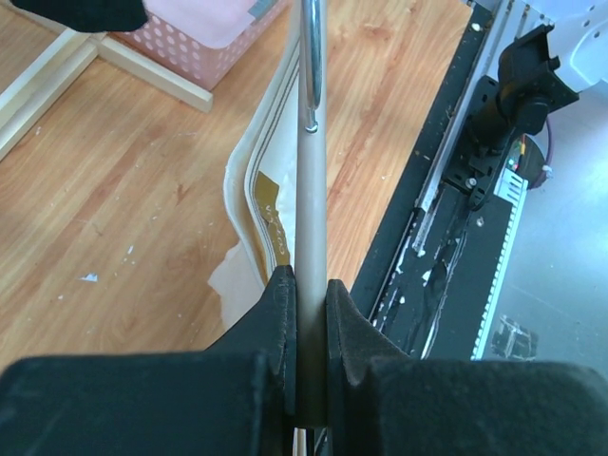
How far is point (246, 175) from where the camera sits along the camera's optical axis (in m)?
0.184

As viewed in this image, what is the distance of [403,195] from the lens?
498 mm

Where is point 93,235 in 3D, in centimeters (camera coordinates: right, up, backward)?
(-19.7, -0.7, -39.0)

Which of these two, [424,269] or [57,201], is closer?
[57,201]

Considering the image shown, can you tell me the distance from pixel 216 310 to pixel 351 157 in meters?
0.235

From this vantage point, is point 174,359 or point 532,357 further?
point 532,357

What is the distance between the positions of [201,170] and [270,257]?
0.949 feet

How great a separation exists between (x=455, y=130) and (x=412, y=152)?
0.073 meters

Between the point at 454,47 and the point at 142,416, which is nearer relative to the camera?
the point at 142,416

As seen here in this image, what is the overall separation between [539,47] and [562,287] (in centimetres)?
28.6

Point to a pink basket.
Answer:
(201, 35)

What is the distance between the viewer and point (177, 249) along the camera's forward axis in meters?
0.404

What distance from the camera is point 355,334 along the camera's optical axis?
0.295ft

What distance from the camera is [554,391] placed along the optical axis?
3.2 cm

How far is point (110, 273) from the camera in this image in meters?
0.383

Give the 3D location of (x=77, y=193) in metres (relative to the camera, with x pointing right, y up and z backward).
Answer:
(-0.217, 0.033, -0.399)

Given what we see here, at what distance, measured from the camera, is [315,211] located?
13.1 centimetres

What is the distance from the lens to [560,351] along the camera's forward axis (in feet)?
1.528
